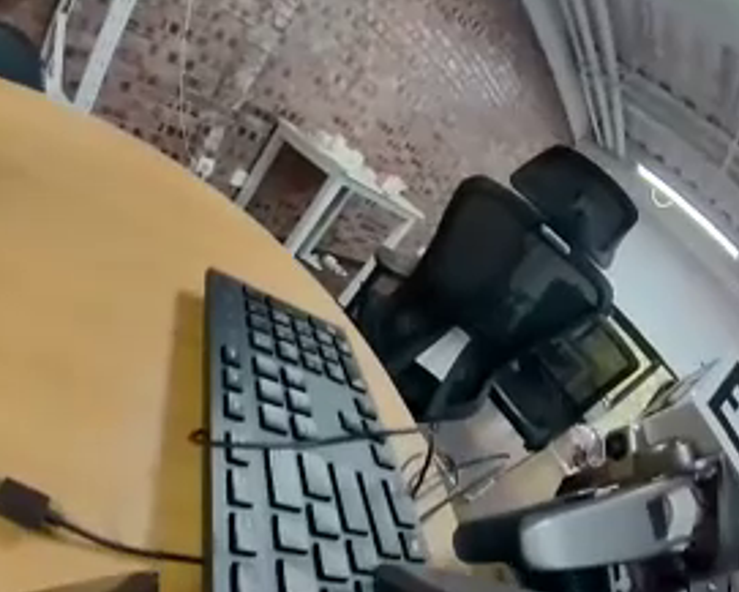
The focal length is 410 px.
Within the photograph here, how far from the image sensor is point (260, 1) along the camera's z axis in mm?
1717

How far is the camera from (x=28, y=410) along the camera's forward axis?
0.420 feet

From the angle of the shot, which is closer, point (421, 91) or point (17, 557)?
point (17, 557)

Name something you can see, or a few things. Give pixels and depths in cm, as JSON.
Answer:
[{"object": "keyboard", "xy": [293, 579], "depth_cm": 13.9}]

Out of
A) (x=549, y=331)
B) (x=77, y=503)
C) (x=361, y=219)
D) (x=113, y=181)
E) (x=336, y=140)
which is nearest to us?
(x=77, y=503)

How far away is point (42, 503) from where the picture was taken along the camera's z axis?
0.095 meters

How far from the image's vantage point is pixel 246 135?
2136 mm

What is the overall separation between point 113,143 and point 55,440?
0.457 meters

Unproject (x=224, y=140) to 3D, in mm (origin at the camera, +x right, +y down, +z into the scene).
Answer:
(-707, -843, 2064)

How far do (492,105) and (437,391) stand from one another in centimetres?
287.7

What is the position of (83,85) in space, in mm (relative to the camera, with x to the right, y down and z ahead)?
(-719, -621, 910)

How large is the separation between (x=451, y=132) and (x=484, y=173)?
87.0 centimetres

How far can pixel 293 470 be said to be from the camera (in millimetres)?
188

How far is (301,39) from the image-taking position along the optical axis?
1992 millimetres

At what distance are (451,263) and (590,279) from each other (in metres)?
0.387

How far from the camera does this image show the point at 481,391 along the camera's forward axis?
1.477 m

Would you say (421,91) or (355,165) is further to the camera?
(421,91)

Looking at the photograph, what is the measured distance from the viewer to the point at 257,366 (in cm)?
23.3
